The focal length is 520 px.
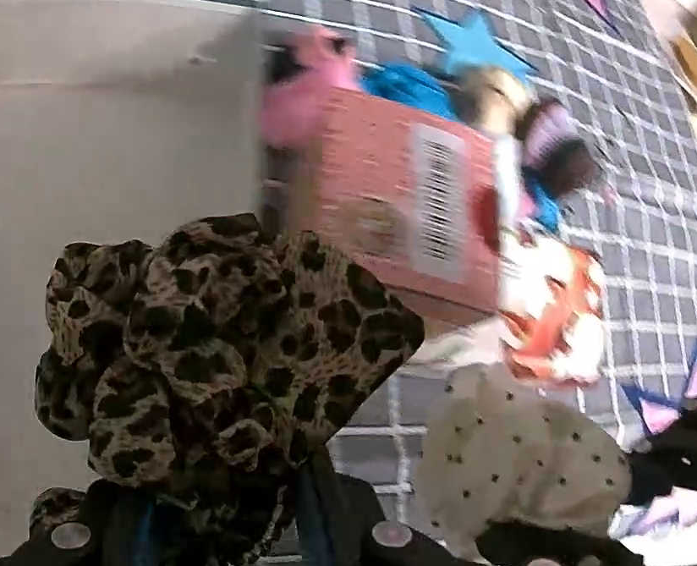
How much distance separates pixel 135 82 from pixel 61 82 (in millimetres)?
52

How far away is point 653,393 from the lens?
405mm

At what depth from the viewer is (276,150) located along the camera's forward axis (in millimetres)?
324

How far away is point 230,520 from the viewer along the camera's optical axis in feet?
0.283

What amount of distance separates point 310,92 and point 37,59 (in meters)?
0.174

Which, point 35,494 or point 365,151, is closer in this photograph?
point 365,151

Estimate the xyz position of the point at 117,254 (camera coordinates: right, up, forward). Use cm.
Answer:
(-4.5, 0.6, 9.6)

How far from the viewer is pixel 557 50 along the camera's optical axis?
1.575 ft

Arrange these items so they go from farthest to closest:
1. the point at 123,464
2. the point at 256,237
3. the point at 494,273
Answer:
1. the point at 494,273
2. the point at 256,237
3. the point at 123,464

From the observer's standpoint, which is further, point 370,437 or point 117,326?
point 370,437

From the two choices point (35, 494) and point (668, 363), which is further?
point (668, 363)

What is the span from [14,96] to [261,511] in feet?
1.047

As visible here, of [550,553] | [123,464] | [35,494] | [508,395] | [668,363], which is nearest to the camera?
[123,464]

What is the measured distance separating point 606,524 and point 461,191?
0.128m

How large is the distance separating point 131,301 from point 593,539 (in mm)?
145

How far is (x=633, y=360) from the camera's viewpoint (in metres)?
0.406

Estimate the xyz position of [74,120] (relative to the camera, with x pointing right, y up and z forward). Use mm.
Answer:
(-168, 106, 284)

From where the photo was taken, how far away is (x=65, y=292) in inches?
3.52

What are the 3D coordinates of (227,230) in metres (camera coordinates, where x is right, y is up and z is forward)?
(-0.024, 0.011, 0.101)

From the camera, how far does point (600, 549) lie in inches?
5.00

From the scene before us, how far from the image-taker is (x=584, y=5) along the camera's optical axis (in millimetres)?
541

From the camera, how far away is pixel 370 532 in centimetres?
7.8

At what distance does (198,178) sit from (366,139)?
153 mm
